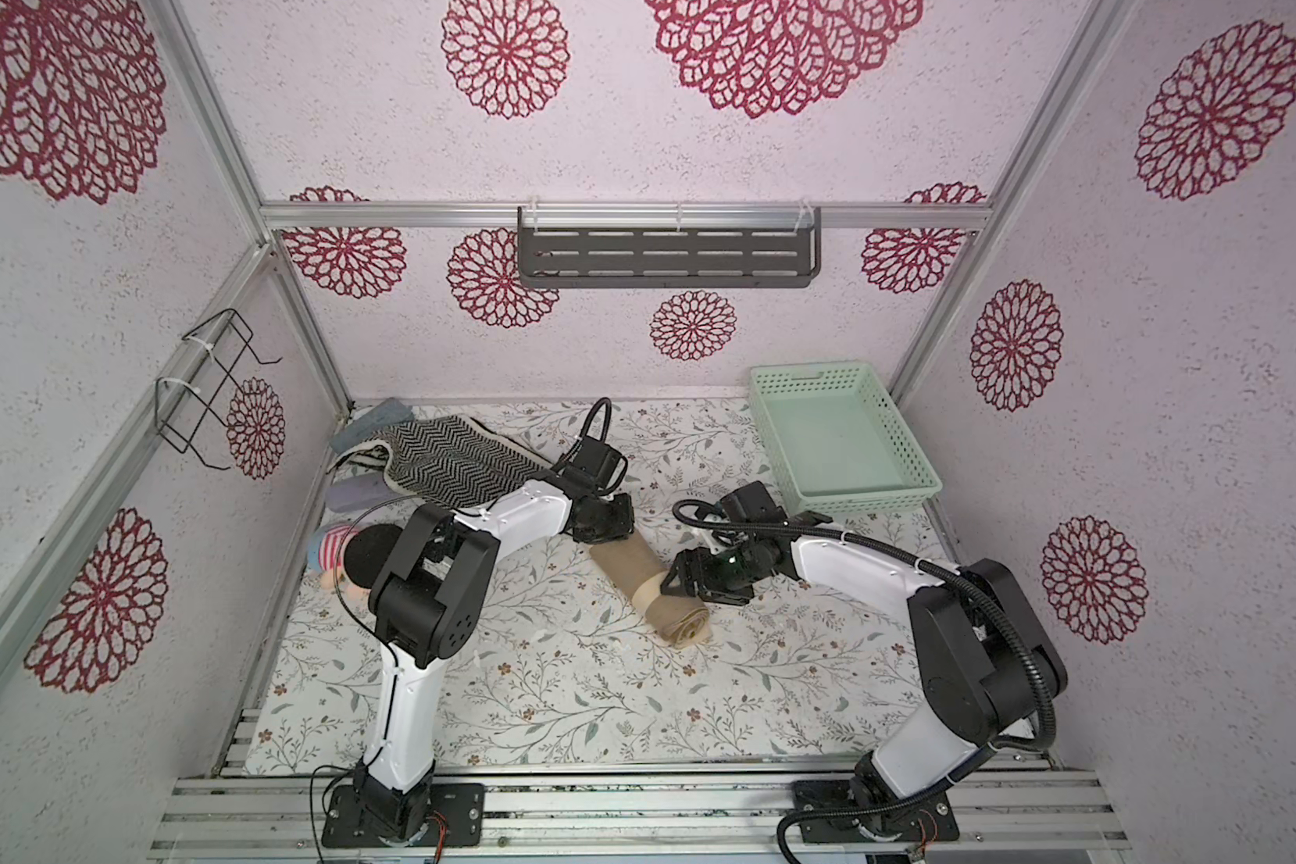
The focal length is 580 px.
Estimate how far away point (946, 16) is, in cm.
76.1
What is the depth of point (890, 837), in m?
0.702
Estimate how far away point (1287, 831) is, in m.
0.573
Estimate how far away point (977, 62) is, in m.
0.801
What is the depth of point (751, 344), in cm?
118.4
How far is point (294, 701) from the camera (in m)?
0.855
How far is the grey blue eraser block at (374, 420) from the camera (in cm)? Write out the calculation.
Endpoints: (340, 435), (408, 404)
Real size ≈ 14.6 cm
Size in pixels = √((408 - 340)² + (435 - 404)²) = 75 px
Distance from the camera = focal length × real size / size in pixels = 580 × 14.6 / 75 = 112.9 cm
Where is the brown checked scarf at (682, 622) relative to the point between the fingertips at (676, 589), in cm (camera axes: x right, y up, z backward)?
-0.1, -3.4, 6.0
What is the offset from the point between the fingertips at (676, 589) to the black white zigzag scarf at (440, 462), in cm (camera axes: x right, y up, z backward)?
-40.9, 19.8, -15.4
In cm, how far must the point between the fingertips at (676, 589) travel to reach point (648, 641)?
9.3
